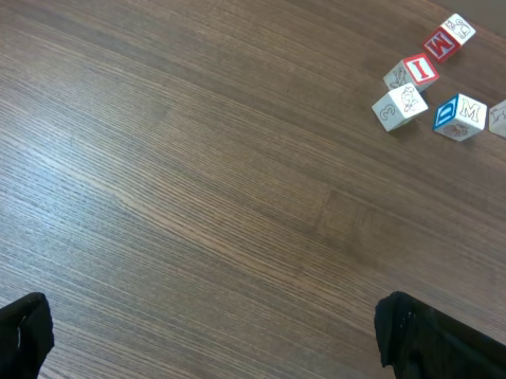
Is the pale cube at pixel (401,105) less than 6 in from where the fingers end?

no

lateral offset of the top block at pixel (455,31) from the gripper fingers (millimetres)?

Probably 242 mm right.

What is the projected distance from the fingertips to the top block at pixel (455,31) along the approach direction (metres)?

0.316 m forward.

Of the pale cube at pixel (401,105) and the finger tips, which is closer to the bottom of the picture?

The finger tips are closer to the bottom edge than the pale cube at pixel (401,105).

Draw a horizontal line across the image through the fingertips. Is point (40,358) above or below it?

Point (40,358) appears below the fingertips in the image.

